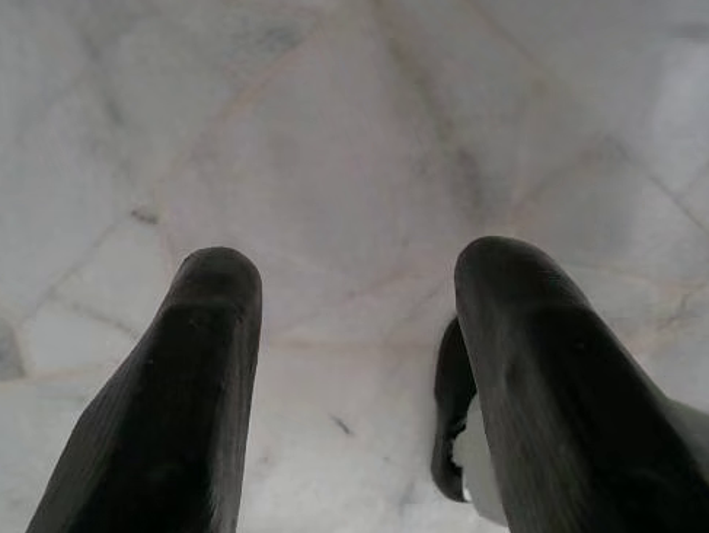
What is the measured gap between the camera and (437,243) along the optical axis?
2.144 feet

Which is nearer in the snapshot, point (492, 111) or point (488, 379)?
point (488, 379)

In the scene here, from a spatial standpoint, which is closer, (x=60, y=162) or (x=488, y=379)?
(x=488, y=379)

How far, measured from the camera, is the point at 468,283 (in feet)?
0.33

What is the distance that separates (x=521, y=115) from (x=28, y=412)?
653mm

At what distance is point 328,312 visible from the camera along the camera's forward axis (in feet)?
2.15

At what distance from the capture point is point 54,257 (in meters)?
0.66

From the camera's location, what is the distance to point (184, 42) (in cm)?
66.0

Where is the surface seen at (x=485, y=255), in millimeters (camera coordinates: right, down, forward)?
(22, -2, 99)

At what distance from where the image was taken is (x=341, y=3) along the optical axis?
0.66m

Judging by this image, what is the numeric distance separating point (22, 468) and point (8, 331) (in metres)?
0.16

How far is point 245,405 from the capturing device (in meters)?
0.08

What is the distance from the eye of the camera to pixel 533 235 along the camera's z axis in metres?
0.65

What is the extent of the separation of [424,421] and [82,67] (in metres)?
0.56

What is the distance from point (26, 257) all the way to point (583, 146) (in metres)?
0.64

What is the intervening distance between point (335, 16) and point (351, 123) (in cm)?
12.3

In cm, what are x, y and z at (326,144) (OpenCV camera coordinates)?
(-3.0, -13.5, 65.6)

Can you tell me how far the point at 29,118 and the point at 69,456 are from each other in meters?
0.71

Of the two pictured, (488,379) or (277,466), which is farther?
(277,466)

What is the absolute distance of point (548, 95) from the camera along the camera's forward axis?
655 mm

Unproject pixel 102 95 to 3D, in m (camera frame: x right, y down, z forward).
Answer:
(-0.291, -0.198, 0.663)
